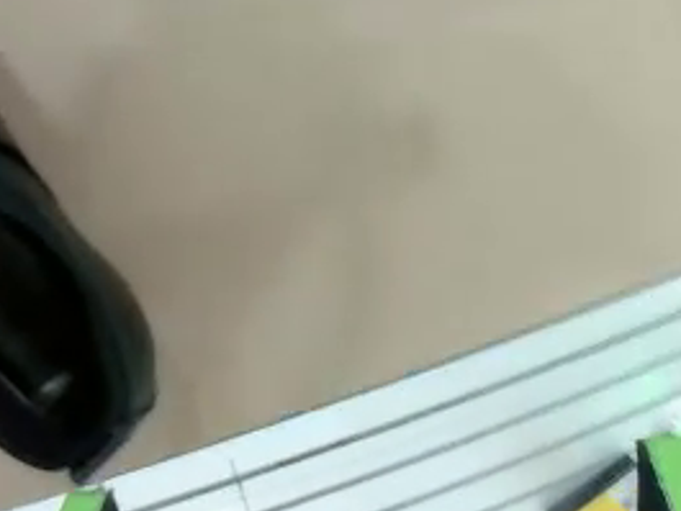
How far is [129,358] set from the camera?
0.964 ft

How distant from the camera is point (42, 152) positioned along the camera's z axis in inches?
13.70

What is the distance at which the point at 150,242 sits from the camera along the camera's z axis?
0.37 meters

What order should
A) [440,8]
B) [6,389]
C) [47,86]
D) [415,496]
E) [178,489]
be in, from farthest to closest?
[415,496], [178,489], [440,8], [47,86], [6,389]

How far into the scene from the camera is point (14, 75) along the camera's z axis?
0.34 meters

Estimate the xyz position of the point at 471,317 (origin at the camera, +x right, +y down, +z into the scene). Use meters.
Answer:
(0.058, 0.028, 0.415)

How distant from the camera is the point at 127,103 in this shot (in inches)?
13.84

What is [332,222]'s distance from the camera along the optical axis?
0.39 m

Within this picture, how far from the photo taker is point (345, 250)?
391 millimetres

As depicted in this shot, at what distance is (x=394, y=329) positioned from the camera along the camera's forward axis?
40.6 cm

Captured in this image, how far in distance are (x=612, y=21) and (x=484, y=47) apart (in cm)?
6.4

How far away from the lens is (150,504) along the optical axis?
55.7 cm

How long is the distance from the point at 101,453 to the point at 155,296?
0.309ft

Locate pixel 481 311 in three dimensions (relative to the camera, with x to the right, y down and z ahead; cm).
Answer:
(6.3, 2.6, 41.6)

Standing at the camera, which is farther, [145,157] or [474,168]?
[474,168]

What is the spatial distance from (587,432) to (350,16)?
37.8 centimetres

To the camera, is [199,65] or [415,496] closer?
[199,65]

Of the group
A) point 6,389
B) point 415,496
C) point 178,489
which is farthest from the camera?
point 415,496

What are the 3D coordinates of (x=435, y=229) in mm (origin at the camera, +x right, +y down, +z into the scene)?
(41, -11, 399)

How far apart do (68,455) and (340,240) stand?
0.15 metres

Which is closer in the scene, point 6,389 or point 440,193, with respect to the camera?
point 6,389

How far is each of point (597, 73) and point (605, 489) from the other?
1.170ft

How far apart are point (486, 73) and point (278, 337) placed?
14.2 centimetres
